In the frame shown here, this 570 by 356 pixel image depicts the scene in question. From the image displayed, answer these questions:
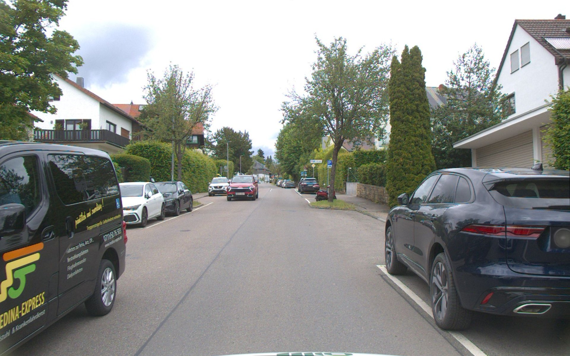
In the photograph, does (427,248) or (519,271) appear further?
(427,248)

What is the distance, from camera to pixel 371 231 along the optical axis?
14.3m

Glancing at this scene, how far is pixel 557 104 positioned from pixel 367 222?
30.7 feet

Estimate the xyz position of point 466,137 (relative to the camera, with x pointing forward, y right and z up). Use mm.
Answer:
(24043, 8849, 1785)

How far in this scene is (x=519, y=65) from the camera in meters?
33.7

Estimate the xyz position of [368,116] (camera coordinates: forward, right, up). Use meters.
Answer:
(25.68, 4.22, 3.01)

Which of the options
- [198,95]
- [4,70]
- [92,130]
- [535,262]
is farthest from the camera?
[92,130]

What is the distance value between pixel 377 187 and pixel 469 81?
7989mm

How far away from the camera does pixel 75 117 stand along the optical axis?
43179 millimetres

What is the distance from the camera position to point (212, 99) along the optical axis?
2705cm

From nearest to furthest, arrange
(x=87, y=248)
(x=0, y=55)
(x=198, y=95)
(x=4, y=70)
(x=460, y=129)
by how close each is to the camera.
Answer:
(x=87, y=248)
(x=0, y=55)
(x=4, y=70)
(x=460, y=129)
(x=198, y=95)

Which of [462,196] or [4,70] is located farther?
[4,70]

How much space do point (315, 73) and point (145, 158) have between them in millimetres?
11977

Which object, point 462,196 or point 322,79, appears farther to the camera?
point 322,79

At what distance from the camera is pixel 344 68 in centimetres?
2515

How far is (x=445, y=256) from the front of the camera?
5.11 metres

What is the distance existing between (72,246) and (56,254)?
0.33 meters

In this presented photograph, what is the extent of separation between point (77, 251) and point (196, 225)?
11.4 meters

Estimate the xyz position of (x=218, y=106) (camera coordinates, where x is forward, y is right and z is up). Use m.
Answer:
(27.45, -4.07, 3.77)

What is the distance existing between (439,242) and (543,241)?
121 cm

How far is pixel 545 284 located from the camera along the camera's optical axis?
405 centimetres

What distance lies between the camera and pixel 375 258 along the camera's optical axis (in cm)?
939

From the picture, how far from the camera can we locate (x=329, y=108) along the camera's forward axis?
99.6 feet
